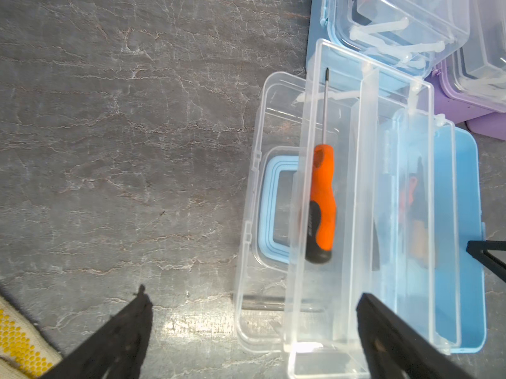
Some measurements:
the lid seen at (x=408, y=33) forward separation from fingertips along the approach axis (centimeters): 22.4
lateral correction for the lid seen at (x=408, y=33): right
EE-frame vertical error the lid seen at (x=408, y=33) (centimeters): up: 12.5
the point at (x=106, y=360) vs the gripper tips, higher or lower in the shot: lower
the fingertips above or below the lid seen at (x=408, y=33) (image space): below
